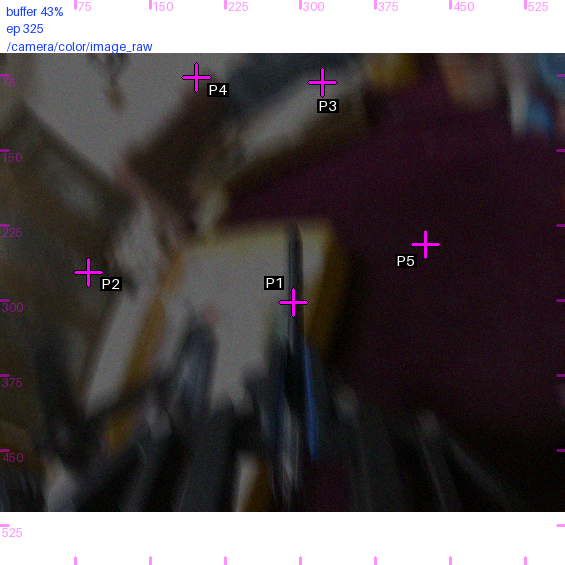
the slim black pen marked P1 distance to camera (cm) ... 13
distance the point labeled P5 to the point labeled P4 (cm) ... 204
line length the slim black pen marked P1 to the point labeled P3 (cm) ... 47
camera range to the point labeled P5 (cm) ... 20
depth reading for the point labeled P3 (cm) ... 39
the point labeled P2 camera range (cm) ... 244
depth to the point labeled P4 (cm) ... 144
